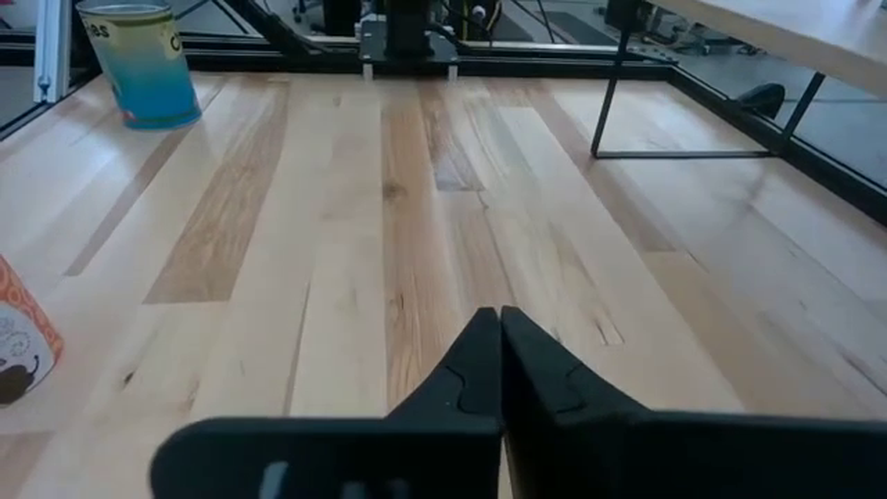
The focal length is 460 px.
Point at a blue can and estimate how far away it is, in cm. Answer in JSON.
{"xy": [139, 63], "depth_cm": 37.2}
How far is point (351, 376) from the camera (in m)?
0.220
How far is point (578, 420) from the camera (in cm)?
5.8
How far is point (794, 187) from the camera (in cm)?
39.2
